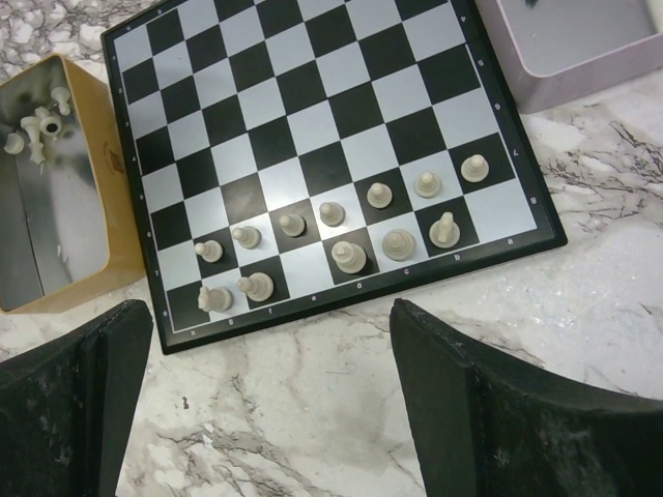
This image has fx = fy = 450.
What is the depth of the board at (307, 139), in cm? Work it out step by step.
Real size ≈ 27.9 cm
Edges: (130, 186), (506, 87)
Size in the image = √((506 − 130)² + (186 − 87)²) = 389 px
Depth = focal length × real size / size in the image = 450 × 27.9 / 389 = 32.3 cm
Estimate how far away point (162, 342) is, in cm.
33.8
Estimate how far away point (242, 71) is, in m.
0.339
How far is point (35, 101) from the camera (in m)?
0.407
